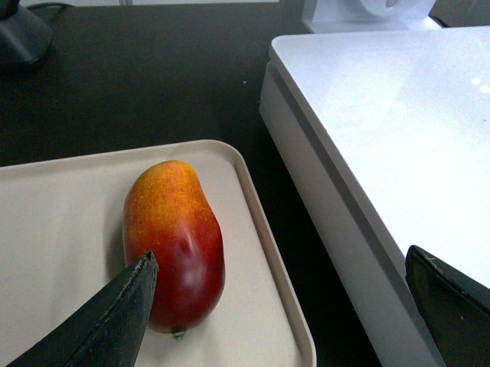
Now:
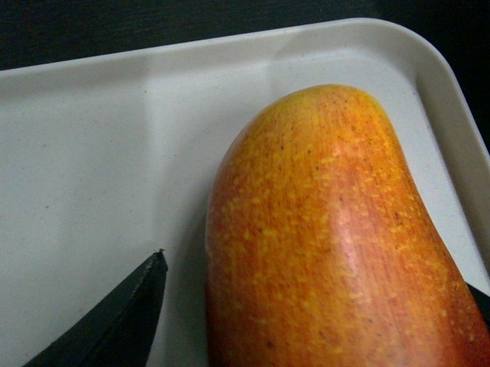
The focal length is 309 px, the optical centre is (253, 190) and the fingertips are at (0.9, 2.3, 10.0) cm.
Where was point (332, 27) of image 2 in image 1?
[192, 143]
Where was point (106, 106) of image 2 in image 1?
[85, 177]
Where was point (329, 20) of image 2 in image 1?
[191, 140]
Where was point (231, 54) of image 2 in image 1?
[147, 154]
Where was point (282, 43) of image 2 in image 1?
[171, 150]
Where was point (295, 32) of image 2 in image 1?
[176, 145]
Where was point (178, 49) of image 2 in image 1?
[122, 152]
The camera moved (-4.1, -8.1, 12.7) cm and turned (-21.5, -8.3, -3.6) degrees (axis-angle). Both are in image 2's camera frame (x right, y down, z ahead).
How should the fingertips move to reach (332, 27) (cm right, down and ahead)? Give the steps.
Match in image 1: (192, 143)
Lens distortion: small
Corrected for the turn = (192, 143) rotated by (21.5, 8.3, 3.6) degrees = (240, 10)
Parallax in x = 240 - 332 = -92 px
Pixels from centre = 240 - 253 = -13 px
Depth = (focal length * move right - pixels from centre * move ahead) / parallax = (309 * (-4.1) - (-13) * 12.7) / (-92) = (-1266.9 - (-165.1)) / (-92) = -1101.8 / (-92) = 12.0 cm
Right of the camera = (x - centre x) * depth / focal length = (332 - 253) * 12.0 / 309 = 3.1 cm
Down from the camera = (y - centre y) * depth / focal length = (27 - 190) * 12.0 / 309 = -6.3 cm
Offset = (right, down, depth) - fingertips = (3.1, -6.3, 12.0) - (0.9, 2.3, 10.0) = (2.2, -8.6, 2.0) cm
Would closing now pinch that exact spot? no
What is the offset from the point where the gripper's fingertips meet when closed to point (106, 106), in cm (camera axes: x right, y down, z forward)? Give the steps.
Match in image 1: (85, 177)
Lens distortion: small
Corrected for the turn = (85, 177) rotated by (21.5, 8.3, 3.6) degrees = (132, 48)
Parallax in y = 48 - 106 = -58 px
Pixels from centre = 48 - 190 = -142 px
Depth = (focal length * move down - pixels from centre * move ahead) / parallax = (309 * (-8.1) - (-142) * 12.7) / (-58) = (-2502.9 - (-1803.4)) / (-58) = -699.5 / (-58) = 12.1 cm
Right of the camera = (x - centre x) * depth / focal length = (106 - 253) * 12.1 / 309 = -5.8 cm
Down from the camera = (y - centre y) * depth / focal length = (106 - 190) * 12.1 / 309 = -3.3 cm
Offset = (right, down, depth) - fingertips = (-5.8, -3.3, 12.1) - (0.9, 2.3, 10.0) = (-6.7, -5.6, 2.1) cm
Would closing now pinch that exact spot? no
